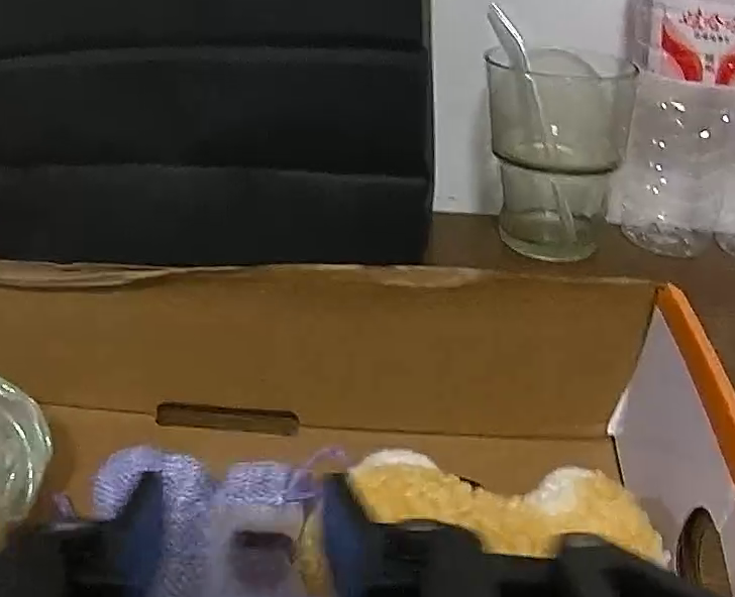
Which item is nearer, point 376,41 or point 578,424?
point 578,424

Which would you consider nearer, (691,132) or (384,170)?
(384,170)

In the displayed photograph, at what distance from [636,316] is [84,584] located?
22.0cm

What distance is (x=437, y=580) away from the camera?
3.24 inches

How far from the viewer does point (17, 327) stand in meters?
0.286

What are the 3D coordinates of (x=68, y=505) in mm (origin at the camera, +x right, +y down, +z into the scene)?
(-106, 75, 248)

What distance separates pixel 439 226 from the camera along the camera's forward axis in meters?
0.465

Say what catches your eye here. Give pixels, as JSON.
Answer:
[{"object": "small clear packet", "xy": [256, 543]}, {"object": "glass", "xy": [554, 150]}]

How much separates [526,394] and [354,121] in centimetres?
15.3

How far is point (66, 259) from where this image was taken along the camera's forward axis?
16.11 inches

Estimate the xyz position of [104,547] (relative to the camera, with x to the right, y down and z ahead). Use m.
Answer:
(-0.033, 0.032, 0.088)

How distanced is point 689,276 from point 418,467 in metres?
0.281

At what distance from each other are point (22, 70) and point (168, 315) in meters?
0.188

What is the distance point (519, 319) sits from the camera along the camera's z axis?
26.1 cm

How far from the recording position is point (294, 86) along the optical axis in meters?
0.345

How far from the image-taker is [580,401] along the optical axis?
10.91 inches

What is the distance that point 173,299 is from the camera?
27.1 cm

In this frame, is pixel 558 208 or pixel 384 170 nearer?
pixel 384 170
